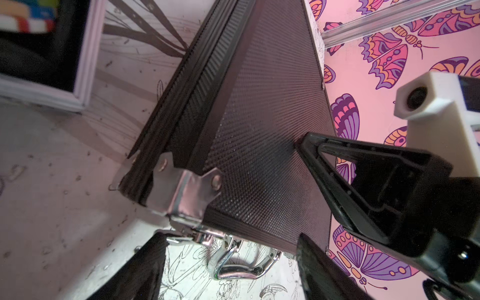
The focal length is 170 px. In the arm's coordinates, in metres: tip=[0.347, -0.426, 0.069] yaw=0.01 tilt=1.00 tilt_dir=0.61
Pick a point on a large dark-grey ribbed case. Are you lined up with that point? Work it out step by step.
Large dark-grey ribbed case: at (244, 100)
Going straight down, the gripper lands at: (232, 242)
Offset right in the image ≈ -0.002 m
Offset up in the image ≈ 0.073 m
Image right, in the arm's axes = (cos(yaw), sin(yaw)) = (cos(0.01), sin(0.01)) = (1.000, 0.010)
Image up, in the arm's axes = (-sin(yaw), cos(yaw)) = (-0.010, 1.000)
Move = offset right · image right + offset up · image up = -0.002 · (1.000, 0.010) + 0.073 · (-0.010, 1.000) = (-0.003, 0.073) m
New position = tip + move = (0.347, -0.426) + (-0.003, 0.073) = (0.344, -0.353) m
Length of the move = √((-0.003)² + 0.073²) = 0.073 m
Lined up (within 0.02 m)? 0.073 ≥ 0.02, so no
